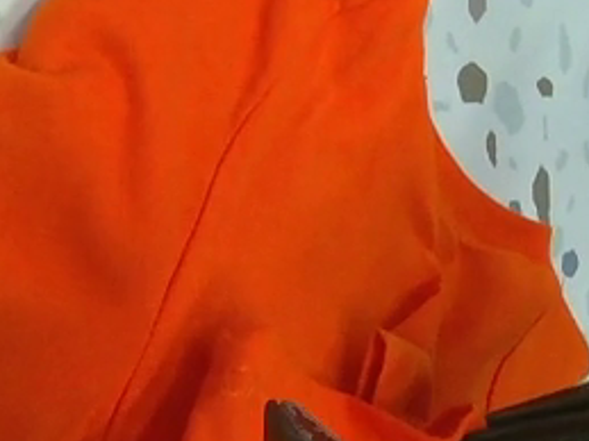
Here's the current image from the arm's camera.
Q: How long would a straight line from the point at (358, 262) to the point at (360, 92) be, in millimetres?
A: Around 48 mm, point to point.
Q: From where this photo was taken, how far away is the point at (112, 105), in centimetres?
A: Looks like 19.5 cm.
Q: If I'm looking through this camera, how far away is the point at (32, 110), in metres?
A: Somewhere near 0.183 m.
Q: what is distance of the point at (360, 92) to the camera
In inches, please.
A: Somewhere near 10.1 in.
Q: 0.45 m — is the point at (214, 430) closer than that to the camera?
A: Yes.
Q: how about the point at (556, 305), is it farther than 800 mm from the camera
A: No.
